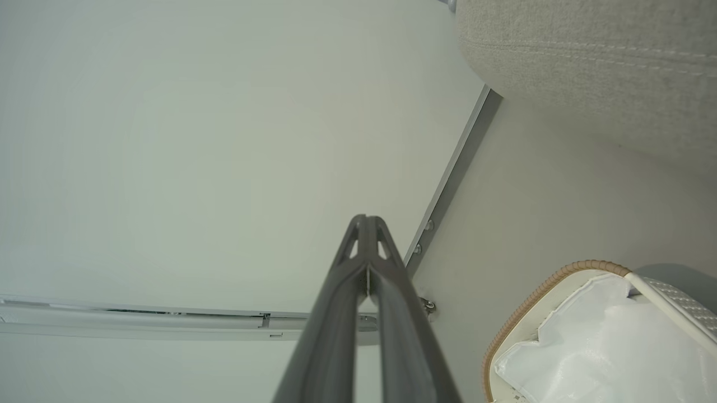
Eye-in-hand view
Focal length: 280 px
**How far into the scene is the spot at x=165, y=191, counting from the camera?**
about 67.5 centimetres

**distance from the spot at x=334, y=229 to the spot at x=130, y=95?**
about 55.0 centimetres

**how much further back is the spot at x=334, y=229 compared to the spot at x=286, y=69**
about 23.6 centimetres

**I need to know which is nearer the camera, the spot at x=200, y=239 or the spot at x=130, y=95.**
the spot at x=130, y=95

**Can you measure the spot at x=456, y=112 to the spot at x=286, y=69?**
about 39.9 centimetres

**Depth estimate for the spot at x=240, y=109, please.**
about 61.4 centimetres

